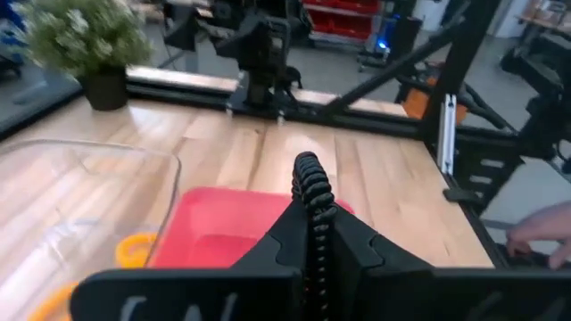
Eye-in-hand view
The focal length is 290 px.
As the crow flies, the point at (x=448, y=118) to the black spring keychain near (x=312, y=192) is 0.545 m.
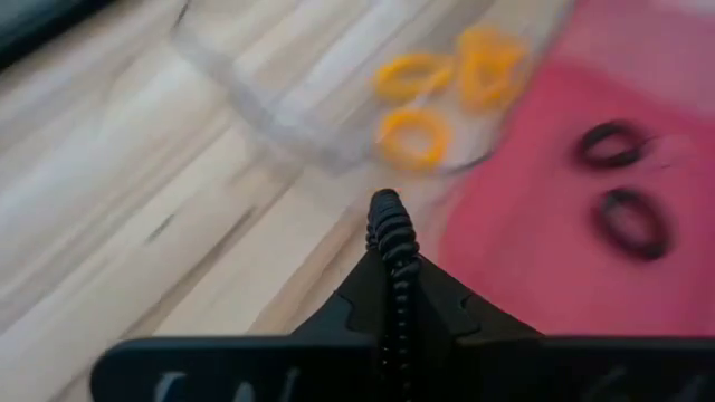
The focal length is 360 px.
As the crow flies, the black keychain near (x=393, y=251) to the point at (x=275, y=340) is 0.061 m.
